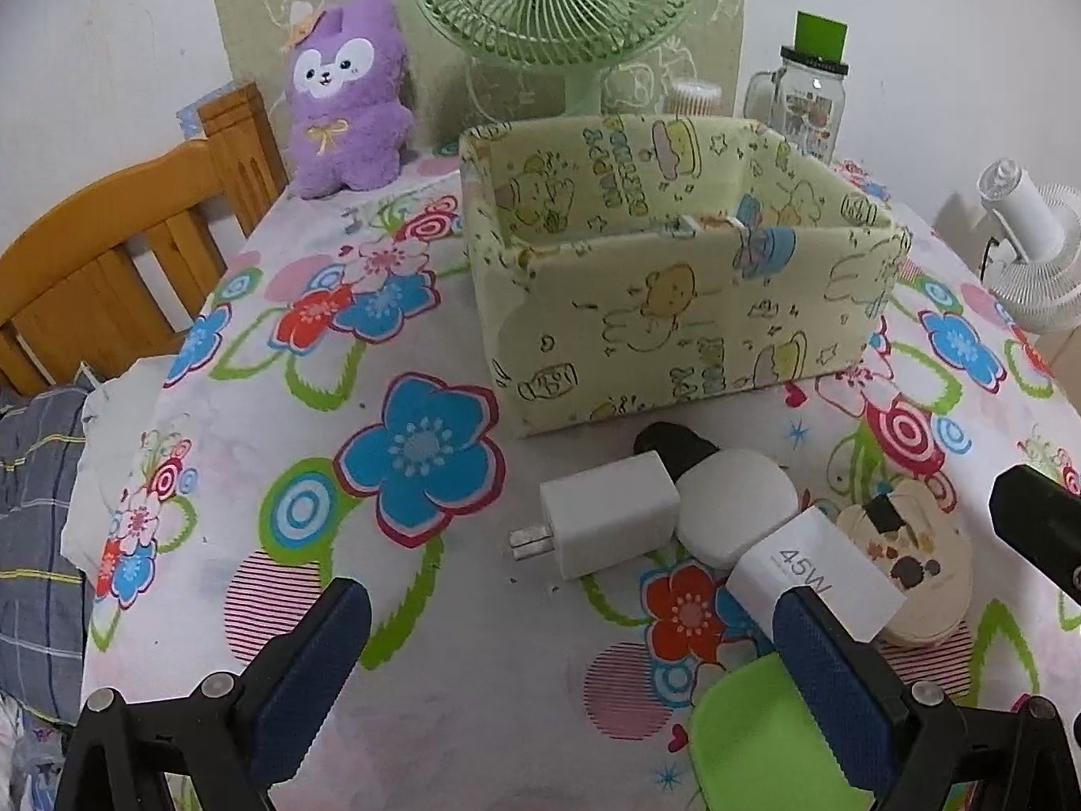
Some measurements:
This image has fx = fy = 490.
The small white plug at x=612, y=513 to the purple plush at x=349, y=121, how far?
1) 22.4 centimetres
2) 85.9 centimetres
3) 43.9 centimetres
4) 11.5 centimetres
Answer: 3
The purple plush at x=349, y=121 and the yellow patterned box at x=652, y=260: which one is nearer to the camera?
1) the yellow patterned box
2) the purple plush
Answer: 1
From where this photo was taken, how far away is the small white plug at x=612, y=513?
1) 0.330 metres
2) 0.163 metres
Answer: 2
